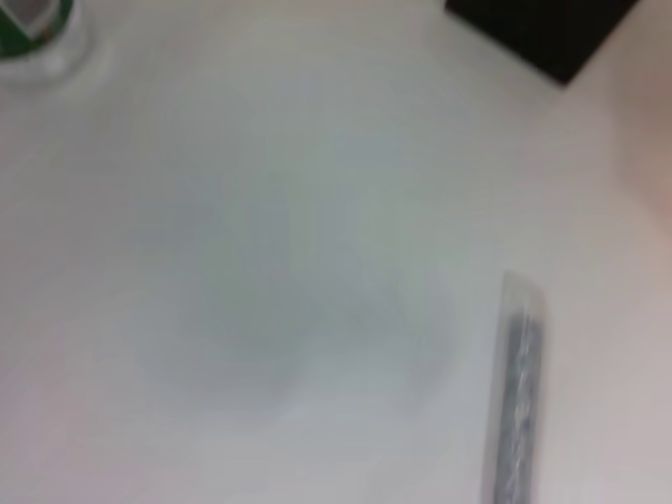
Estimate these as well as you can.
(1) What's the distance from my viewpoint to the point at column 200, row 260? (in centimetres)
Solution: About 29 cm from the camera.
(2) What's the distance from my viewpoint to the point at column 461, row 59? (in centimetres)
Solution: About 31 cm from the camera.
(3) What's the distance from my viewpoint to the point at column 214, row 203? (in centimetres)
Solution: About 29 cm from the camera.
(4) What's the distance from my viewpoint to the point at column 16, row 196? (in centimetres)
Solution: About 29 cm from the camera.
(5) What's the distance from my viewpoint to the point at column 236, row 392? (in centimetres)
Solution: About 28 cm from the camera.
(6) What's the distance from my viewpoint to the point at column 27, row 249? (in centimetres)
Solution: About 29 cm from the camera.
